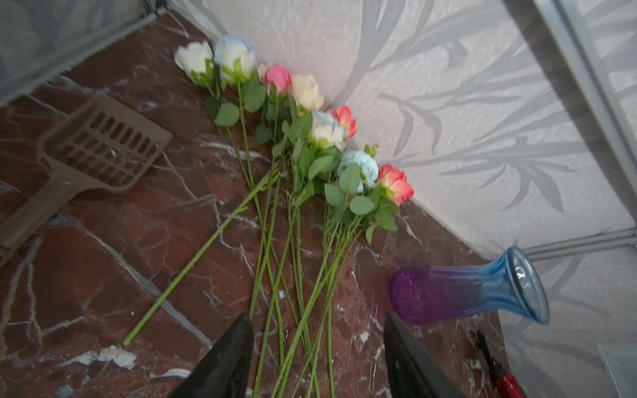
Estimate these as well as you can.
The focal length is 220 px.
1. From the wrist camera's view, on which side of the gripper, left or right, could another object sit while sharing the purple-blue vase's side?
Right
2. Swiping the purple-blue vase away from the gripper: right or left, from the camera's view?
Right
